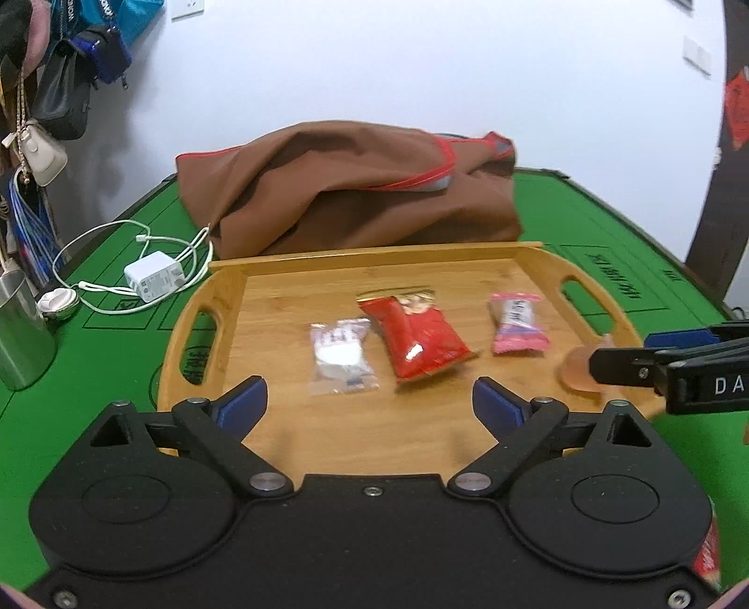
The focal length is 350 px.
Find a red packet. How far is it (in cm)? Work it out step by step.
Position in the image: (418, 339)
Edges: (385, 344), (442, 313)
Size in the image = sqrt((442 - 385)**2 + (344 - 313)**2) = 65 px
Physical size ~ 4.6 cm
Distance from the camera = focal length * physical size / size in the image = 350 * 4.6 / 65 = 24.8 cm
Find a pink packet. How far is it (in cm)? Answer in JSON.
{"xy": [517, 323], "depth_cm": 25.9}
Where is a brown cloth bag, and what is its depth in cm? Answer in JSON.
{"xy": [355, 187], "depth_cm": 32.4}
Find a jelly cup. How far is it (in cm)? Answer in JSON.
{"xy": [578, 369], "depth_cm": 21.5}
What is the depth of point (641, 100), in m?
0.668
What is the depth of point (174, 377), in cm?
20.0
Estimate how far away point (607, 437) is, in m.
0.069
